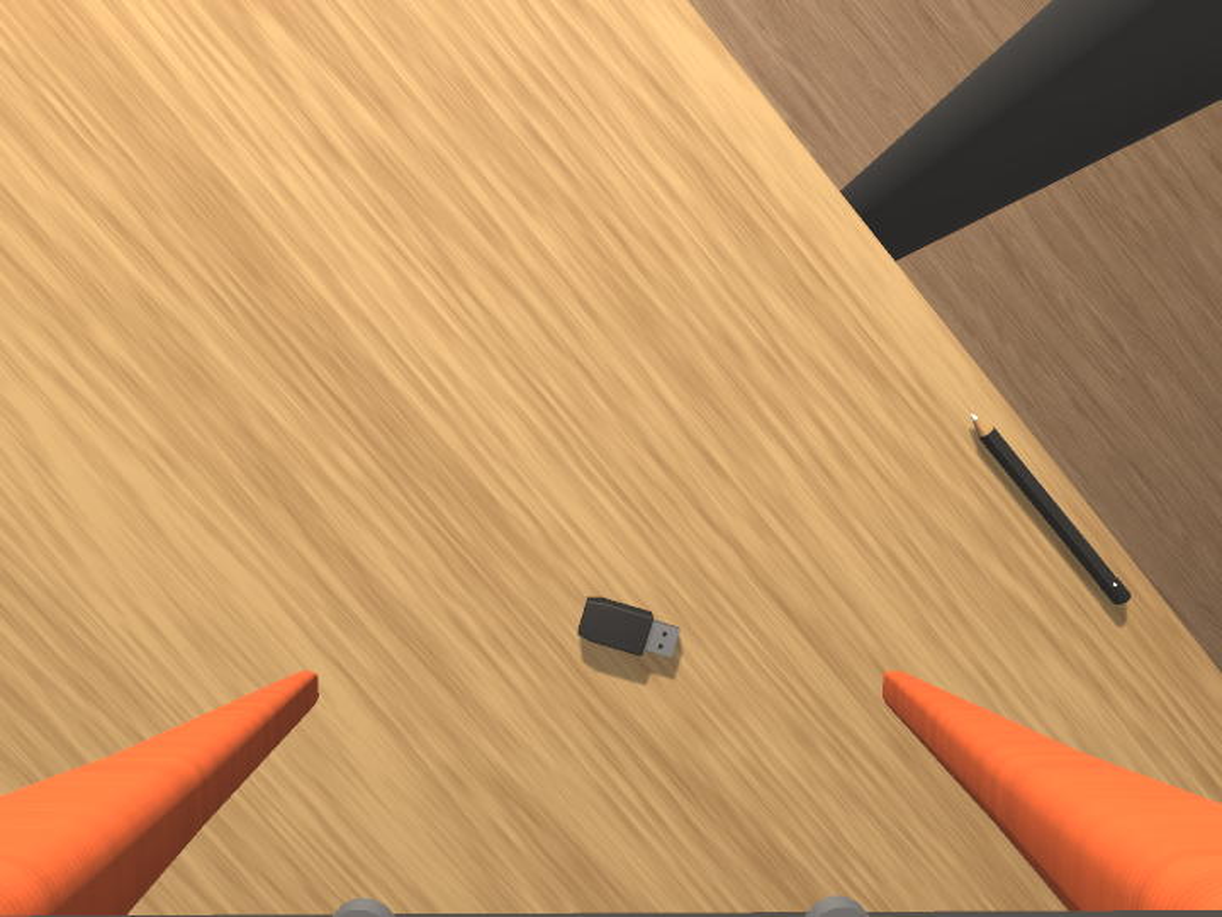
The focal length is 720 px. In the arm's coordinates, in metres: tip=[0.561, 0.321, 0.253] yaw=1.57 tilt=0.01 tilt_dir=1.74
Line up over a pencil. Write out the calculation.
Pencil: at (1051, 511)
Going straight down, the gripper lands at: (599, 529)
Error right in the image ≈ 0.182 m
Error up in the image ≈ 0.008 m
Image right, in the arm's axes = (cos(yaw), sin(yaw)) = (cos(1.57), sin(1.57)) = (0.001, 1.000)
Image up, in the arm's axes = (-sin(yaw), cos(yaw)) = (-1.000, 0.001)
Move = error right × image right + error up × image up = 0.182 × (0.001, 1.000) + 0.008 × (-1.000, 0.001) = (-0.008, 0.182) m
New position = tip + move = (0.561, 0.321) + (-0.008, 0.182) = (0.553, 0.503) m
Length of the move = √((-0.008)² + 0.182²) = 0.182 m
Lined up before the move (within 0.02 m)? 0.182 ≥ 0.02, so no
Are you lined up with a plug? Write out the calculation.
Plug: at (627, 627)
Going straight down, the gripper lands at: (599, 529)
Error right in the image ≈ 0.012 m
Error up in the image ≈ -0.038 m
Image right, in the arm's axes = (cos(yaw), sin(yaw)) = (cos(1.57), sin(1.57)) = (0.001, 1.000)
Image up, in the arm's axes = (-sin(yaw), cos(yaw)) = (-1.000, 0.001)
Move = error right × image right + error up × image up = 0.012 × (0.001, 1.000) + (-0.038) × (-1.000, 0.001) = (0.038, 0.012) m
New position = tip + move = (0.561, 0.321) + (0.038, 0.012) = (0.599, 0.333) m
Length of the move = √(0.038² + 0.012²) = 0.040 m
Lined up (within 0.02 m)? 0.040 ≥ 0.02, so no
